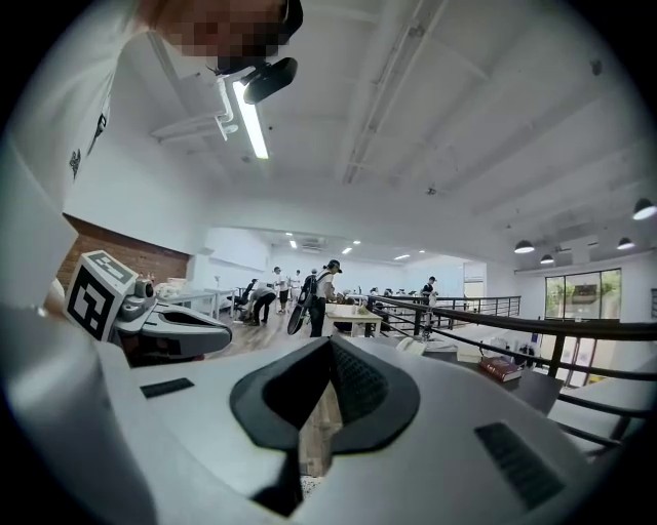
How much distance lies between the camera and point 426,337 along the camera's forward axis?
3.692 feet

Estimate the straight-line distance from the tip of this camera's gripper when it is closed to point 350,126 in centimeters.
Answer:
268.6

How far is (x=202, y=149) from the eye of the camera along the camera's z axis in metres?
1.924

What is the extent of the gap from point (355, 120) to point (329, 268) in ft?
7.296

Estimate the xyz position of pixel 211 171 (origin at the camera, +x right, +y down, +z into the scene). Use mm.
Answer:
(-2492, -1858, 2510)

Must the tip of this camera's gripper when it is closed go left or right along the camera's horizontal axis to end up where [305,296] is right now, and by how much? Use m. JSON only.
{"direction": "left", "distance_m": 0.369}

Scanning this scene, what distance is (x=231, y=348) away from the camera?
1.997 meters

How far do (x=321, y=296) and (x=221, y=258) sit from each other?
10.541 feet

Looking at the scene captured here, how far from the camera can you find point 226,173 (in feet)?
8.749

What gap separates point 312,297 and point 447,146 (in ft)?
11.303

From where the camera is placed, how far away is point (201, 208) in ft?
8.343

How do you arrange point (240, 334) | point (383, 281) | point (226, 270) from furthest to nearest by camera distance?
point (383, 281) → point (226, 270) → point (240, 334)

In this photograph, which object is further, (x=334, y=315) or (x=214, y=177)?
(x=214, y=177)

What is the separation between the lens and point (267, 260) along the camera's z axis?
5.072 m

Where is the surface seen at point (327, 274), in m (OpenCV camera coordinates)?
(-0.041, 0.212, 2.285)

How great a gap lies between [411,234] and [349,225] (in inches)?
59.93

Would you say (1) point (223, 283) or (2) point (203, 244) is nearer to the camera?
(2) point (203, 244)

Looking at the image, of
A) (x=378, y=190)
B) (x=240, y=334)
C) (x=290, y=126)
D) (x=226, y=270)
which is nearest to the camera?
(x=290, y=126)

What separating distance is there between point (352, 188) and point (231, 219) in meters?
2.707

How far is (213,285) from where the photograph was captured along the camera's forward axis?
3343 mm

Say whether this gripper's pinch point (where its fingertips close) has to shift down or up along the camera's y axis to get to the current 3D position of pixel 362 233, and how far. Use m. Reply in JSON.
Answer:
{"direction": "up", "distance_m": 0.625}

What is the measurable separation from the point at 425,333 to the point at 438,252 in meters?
3.198

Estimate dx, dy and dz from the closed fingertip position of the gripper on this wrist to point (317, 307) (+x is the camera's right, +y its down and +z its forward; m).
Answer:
(-0.179, 0.618, 2.033)

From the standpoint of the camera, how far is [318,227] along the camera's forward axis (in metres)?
3.085

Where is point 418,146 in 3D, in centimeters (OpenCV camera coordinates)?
(154.8, -202.1, 215.1)

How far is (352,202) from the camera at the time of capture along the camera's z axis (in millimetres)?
3234

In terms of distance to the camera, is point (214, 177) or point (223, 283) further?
point (223, 283)
